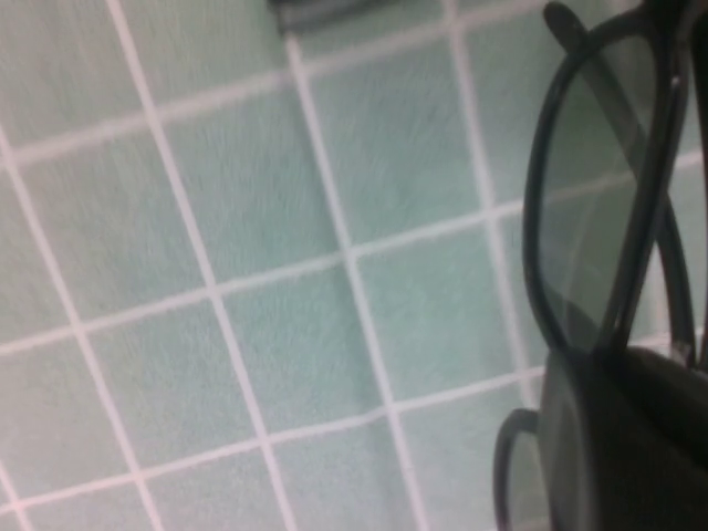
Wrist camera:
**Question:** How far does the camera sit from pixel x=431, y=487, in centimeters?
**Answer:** about 21.2 cm

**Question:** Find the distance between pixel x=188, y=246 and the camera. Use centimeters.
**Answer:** about 19.0 cm

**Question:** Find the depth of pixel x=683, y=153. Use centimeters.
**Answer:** about 18.4 cm

